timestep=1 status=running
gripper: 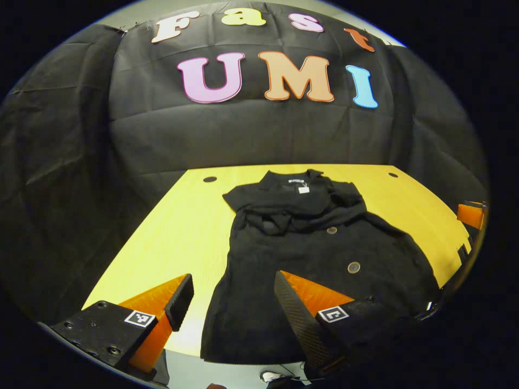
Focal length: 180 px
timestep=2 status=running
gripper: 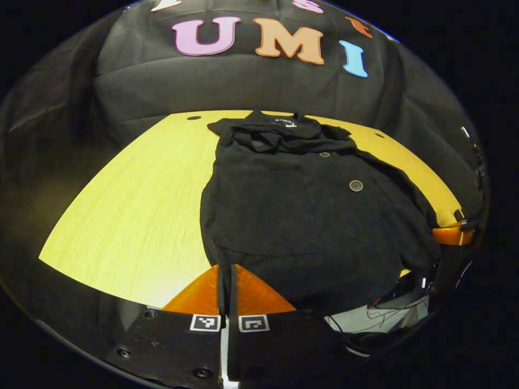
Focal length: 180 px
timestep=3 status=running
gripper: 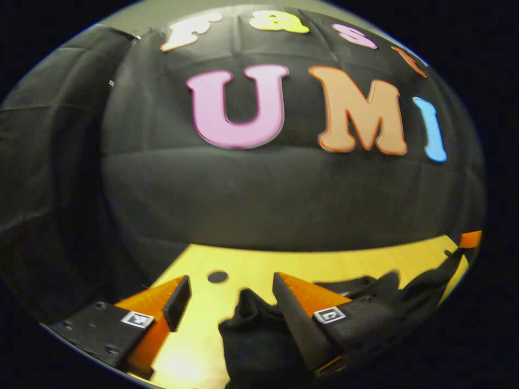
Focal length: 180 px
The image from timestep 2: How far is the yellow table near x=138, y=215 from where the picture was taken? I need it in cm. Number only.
17.3
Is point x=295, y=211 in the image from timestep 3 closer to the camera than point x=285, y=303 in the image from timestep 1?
No
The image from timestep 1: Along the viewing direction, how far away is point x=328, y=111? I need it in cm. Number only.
69.4
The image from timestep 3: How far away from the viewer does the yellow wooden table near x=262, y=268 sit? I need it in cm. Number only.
42.8
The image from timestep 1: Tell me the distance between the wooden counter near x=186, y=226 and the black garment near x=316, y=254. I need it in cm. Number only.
28.8
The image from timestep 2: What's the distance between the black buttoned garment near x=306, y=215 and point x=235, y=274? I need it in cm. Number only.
11.8
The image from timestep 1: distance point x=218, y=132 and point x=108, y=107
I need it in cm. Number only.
67.0
